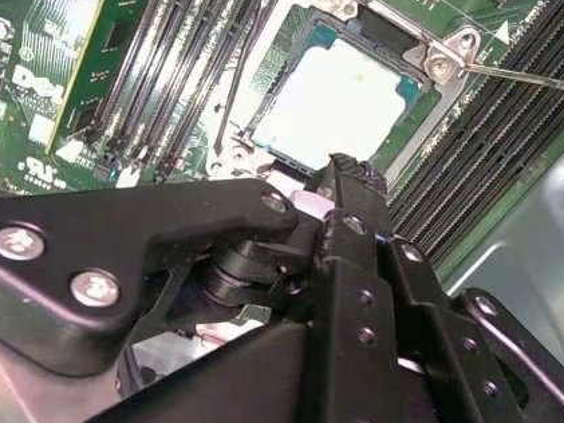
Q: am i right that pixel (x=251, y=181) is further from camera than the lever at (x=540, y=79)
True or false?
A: False.
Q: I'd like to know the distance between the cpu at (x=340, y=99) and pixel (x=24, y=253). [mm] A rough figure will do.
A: 146
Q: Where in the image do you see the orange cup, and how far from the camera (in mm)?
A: Not in the image.
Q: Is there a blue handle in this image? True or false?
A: False.
